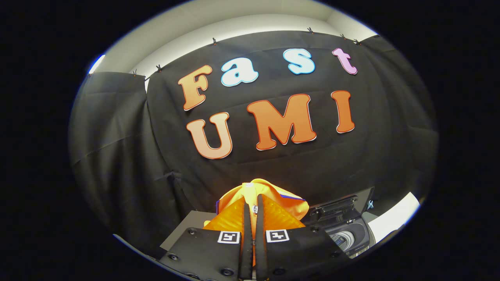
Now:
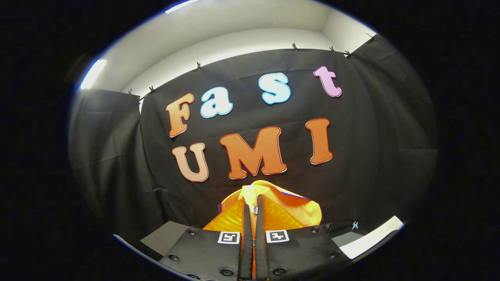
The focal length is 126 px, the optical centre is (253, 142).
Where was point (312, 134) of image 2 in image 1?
[337, 103]
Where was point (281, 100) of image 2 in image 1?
[307, 71]
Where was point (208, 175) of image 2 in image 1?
[232, 148]
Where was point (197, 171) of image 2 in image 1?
[217, 145]
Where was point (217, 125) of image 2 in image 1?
[241, 93]
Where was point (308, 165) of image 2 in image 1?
[334, 134]
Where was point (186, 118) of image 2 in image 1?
[203, 88]
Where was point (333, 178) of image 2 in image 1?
[355, 150]
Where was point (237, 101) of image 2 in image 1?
[262, 70]
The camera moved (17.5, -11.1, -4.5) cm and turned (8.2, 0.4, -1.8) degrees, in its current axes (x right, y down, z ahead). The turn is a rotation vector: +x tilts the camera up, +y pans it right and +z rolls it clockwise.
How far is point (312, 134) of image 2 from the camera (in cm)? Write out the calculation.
Same point in image 1: (337, 103)
Lens distortion: too large to triangulate
Estimated depth ≈ 73.2 cm
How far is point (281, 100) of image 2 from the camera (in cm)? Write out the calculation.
Same point in image 1: (307, 71)
Lens distortion: too large to triangulate
Estimated depth ≈ 74.8 cm
